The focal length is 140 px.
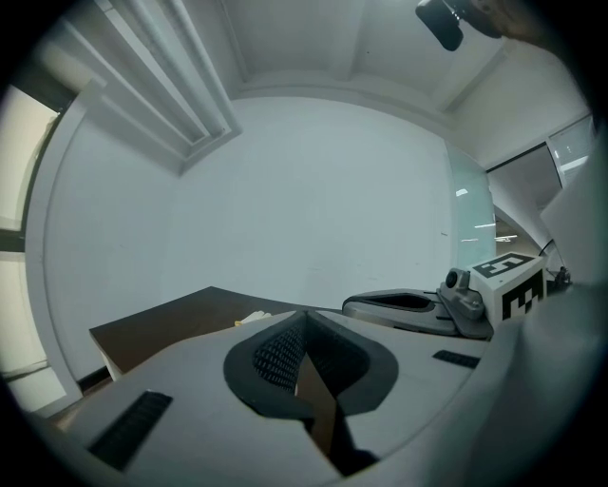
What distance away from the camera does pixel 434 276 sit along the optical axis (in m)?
1.004

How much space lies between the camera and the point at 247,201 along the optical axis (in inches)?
40.75

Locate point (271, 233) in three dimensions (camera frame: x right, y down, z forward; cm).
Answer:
(-24.8, -6.7, 101.7)

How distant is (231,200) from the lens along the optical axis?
103.8cm

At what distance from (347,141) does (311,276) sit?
45.74 inches

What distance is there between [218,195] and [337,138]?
44.10 inches

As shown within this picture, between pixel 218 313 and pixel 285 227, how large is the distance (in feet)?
2.237

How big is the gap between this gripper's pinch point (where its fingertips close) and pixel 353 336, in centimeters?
4.8

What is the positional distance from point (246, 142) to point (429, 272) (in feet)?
6.480

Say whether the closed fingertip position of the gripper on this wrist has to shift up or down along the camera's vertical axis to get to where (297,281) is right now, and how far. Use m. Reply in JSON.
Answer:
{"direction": "down", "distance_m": 0.218}

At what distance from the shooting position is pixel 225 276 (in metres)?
1.002

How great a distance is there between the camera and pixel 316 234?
1015 mm

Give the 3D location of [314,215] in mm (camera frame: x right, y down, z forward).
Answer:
(67, -198, 1023)

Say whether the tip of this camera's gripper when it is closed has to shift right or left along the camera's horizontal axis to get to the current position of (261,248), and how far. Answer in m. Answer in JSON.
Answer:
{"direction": "left", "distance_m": 0.325}

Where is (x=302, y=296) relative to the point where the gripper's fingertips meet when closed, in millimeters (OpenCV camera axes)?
(-30, 330, 881)

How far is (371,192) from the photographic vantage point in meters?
1.036

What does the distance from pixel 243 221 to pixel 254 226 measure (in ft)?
0.321

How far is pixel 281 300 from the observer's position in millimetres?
987

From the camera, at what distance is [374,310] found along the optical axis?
11.5 cm

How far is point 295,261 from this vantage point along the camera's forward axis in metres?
1.004

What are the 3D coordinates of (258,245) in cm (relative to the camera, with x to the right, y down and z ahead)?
(-33.9, 2.2, 101.2)

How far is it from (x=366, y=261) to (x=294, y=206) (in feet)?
2.161
